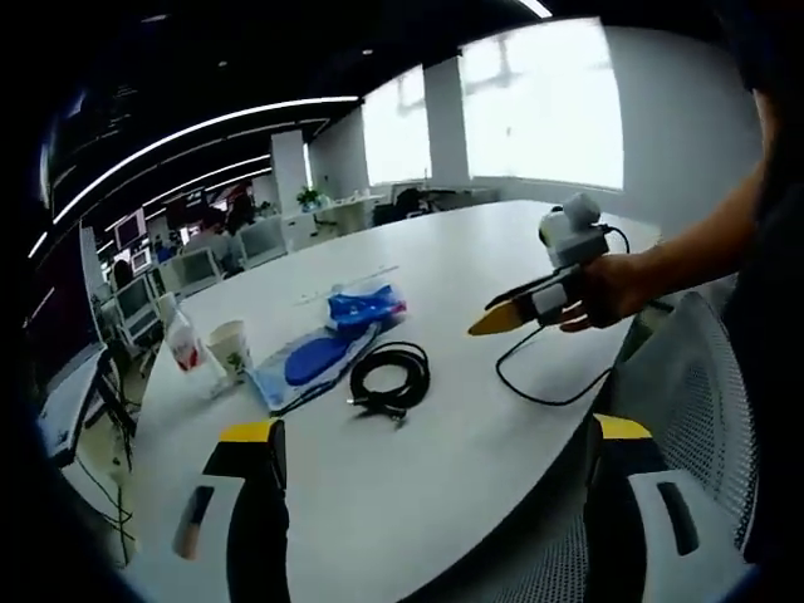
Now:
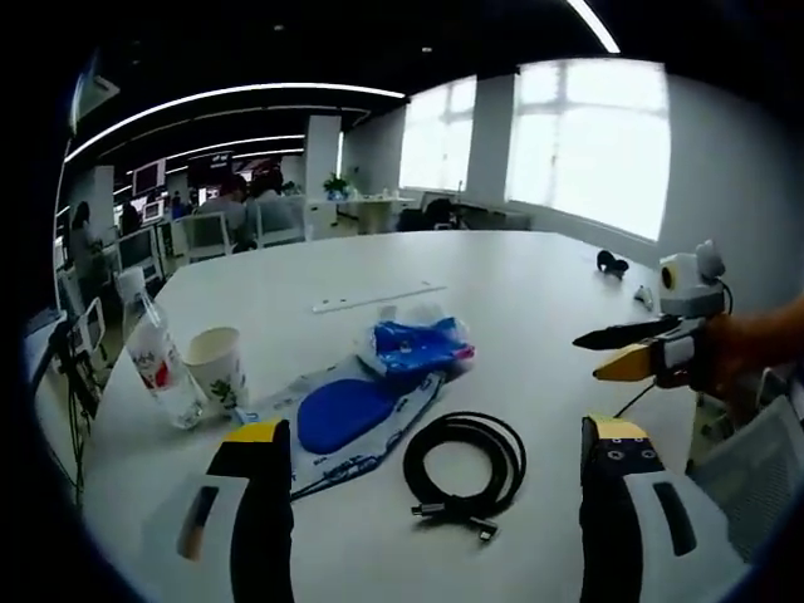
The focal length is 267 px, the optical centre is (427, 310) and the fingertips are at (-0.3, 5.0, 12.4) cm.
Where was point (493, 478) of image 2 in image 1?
[406, 381]
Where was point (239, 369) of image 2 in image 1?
[245, 345]
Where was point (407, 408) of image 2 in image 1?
[354, 349]
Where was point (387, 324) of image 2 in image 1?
[337, 296]
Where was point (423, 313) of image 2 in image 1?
[369, 286]
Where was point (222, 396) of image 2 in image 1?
[236, 364]
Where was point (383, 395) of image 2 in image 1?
[338, 343]
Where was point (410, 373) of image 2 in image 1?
[354, 325]
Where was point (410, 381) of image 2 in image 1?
[357, 331]
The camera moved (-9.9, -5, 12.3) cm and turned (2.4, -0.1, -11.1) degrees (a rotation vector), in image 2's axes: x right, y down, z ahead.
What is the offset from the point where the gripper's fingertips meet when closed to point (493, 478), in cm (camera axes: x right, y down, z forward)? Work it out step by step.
In image 1: (406, 381)
Lens distortion: too large to triangulate
Depth by eye ≈ 19.2 cm
Right of the camera ≈ 5.6 cm
Down from the camera ≈ 14.5 cm
Offset = (right, down, depth) − fingertips = (5.6, 14.5, 19.2) − (-0.3, 5.0, 12.4) = (5.9, 9.5, 6.8) cm
Between the fingers? no
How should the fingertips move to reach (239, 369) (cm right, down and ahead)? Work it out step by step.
In image 1: (245, 345)
Lens distortion: too large to triangulate
Depth by eye ≈ 22.1 cm
Right of the camera ≈ -19.6 cm
Down from the camera ≈ 6.2 cm
Offset = (right, down, depth) − fingertips = (-19.6, 6.2, 22.1) − (-0.3, 5.0, 12.4) = (-19.3, 1.2, 9.7) cm
Between the fingers? no
